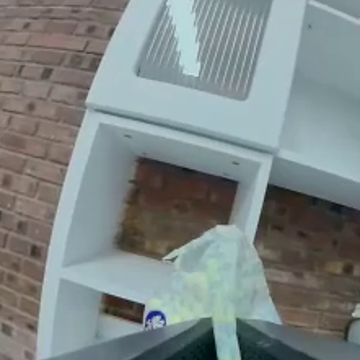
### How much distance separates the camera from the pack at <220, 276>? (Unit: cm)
11.4 cm.

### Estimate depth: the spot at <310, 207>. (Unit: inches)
25.2 in.

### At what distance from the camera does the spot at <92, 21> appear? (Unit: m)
0.769 m.

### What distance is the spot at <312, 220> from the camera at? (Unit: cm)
63.6 cm.

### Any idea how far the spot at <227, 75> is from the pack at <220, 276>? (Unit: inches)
13.0 in.

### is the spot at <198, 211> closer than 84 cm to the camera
Yes.

